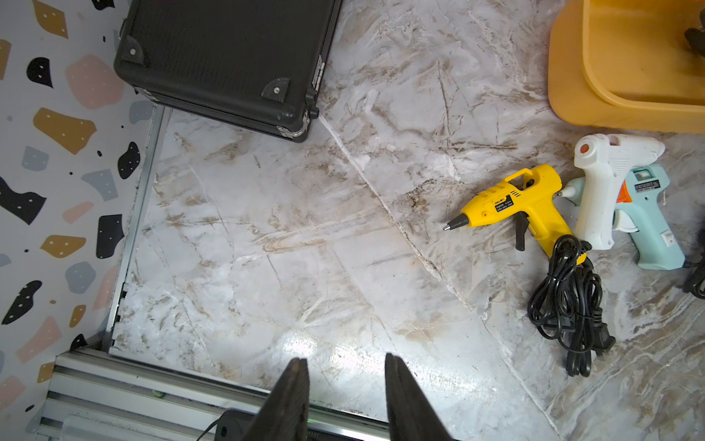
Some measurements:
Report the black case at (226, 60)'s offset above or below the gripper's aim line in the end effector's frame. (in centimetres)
11.9 centimetres up
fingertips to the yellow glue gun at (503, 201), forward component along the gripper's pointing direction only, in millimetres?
About 192 millimetres
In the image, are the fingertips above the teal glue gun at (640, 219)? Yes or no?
No
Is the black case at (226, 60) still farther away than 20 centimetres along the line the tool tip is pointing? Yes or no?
Yes
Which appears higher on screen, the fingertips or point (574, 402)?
The fingertips
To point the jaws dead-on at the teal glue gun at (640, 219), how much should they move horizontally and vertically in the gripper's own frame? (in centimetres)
31.7 centimetres to the right, 2.3 centimetres down
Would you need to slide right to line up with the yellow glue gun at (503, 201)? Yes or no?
Yes
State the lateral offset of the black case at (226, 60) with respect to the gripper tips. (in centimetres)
12.6 centimetres to the left
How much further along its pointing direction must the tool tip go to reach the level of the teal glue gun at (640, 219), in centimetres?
About 18.1 centimetres
